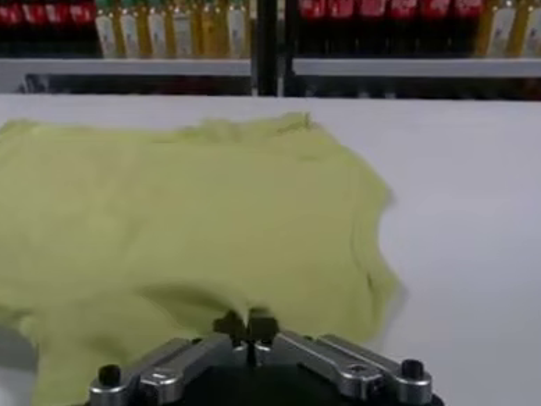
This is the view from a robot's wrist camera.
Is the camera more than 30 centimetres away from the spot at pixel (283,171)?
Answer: Yep.
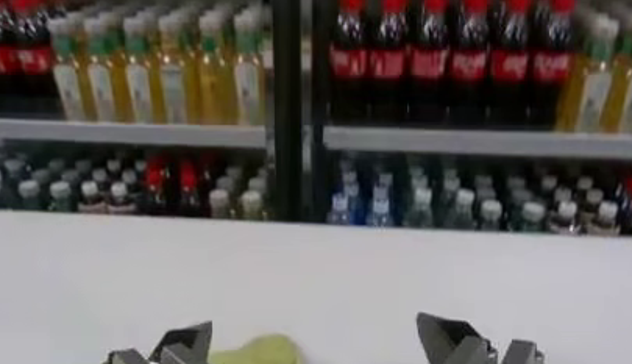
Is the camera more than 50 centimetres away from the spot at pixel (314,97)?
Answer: Yep.
